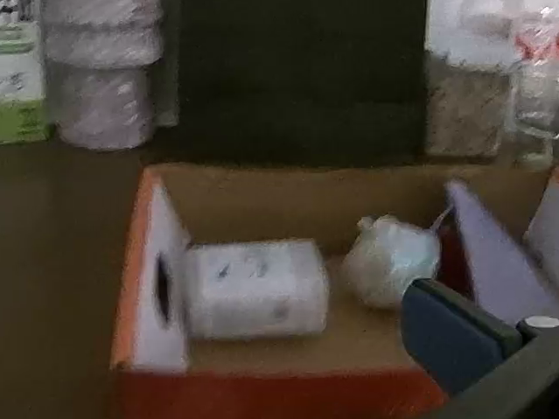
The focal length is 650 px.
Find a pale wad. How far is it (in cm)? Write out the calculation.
Pixel: (390, 261)
Edges: (376, 308), (405, 222)
Apparent size = sqrt((405 - 376)^2 + (308 - 222)^2) = 91 px
Physical size: about 6.0 cm
Distance = focal length * physical size / apparent size = 650 * 6.0 / 91 = 42.9 cm
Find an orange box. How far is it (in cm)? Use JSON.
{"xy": [270, 401], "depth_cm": 26.7}
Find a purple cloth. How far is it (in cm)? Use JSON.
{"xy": [489, 249], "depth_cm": 42.0}
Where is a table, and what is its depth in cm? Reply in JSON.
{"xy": [25, 239], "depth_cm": 51.7}
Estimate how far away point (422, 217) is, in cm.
48.4
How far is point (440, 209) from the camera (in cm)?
48.1
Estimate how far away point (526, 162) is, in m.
0.652
